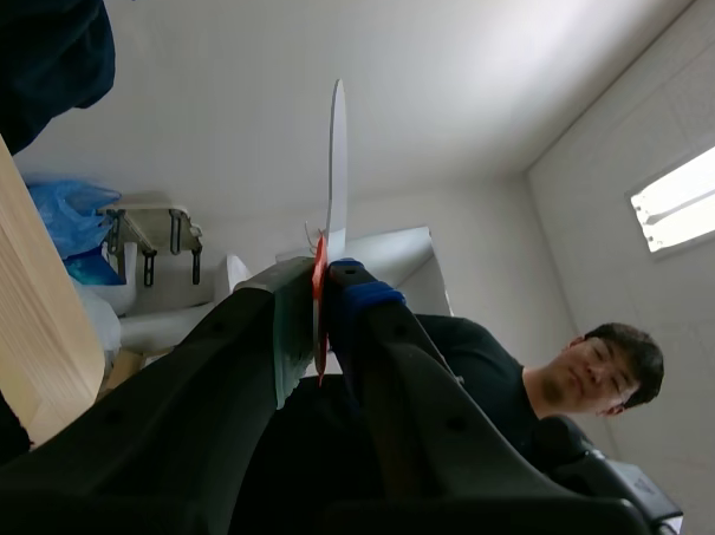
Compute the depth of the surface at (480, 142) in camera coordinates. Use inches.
84.2 inches
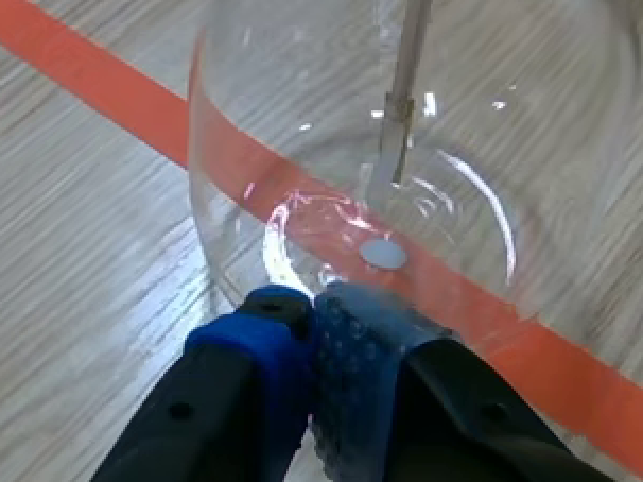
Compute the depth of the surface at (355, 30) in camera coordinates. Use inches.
5.6 inches
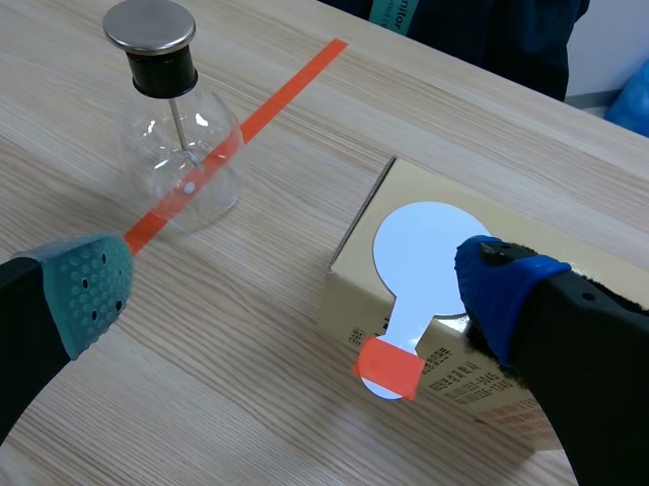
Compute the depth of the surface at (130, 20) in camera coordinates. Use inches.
9.1 inches
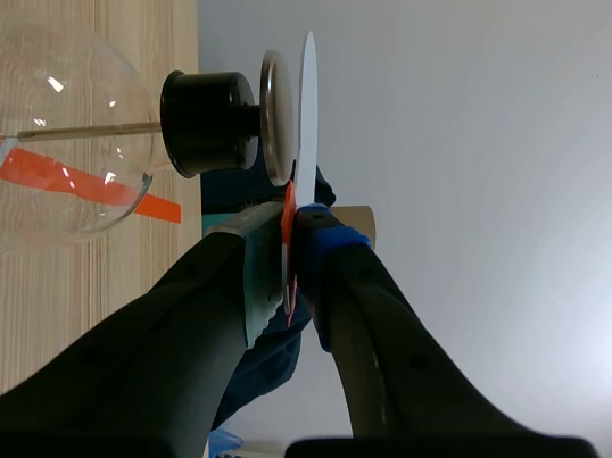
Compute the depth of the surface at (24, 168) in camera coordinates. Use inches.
9.6 inches
